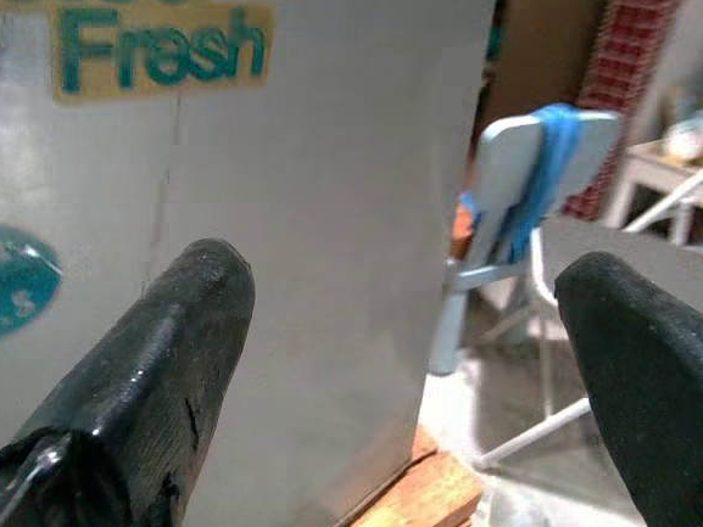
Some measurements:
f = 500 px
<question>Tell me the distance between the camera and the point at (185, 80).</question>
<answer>about 24.2 cm</answer>
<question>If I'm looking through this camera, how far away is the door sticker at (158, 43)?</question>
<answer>about 22.5 cm</answer>
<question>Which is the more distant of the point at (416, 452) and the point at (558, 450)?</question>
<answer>the point at (558, 450)</answer>
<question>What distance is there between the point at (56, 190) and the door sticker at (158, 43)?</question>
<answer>about 8.4 cm</answer>
